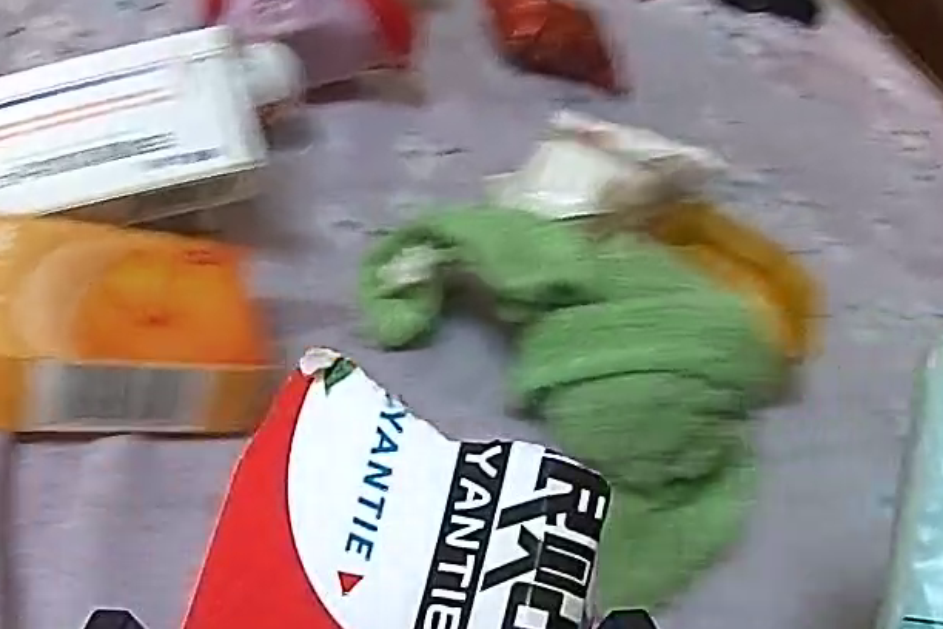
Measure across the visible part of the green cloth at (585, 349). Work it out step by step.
Physical span ≈ 12.6 cm
Endpoints: (461, 206), (740, 527)
Span in pixels = √((740 − 461)² + (527 − 206)²) = 425 px
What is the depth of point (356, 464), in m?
0.115
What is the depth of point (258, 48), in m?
0.313
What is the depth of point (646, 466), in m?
0.252
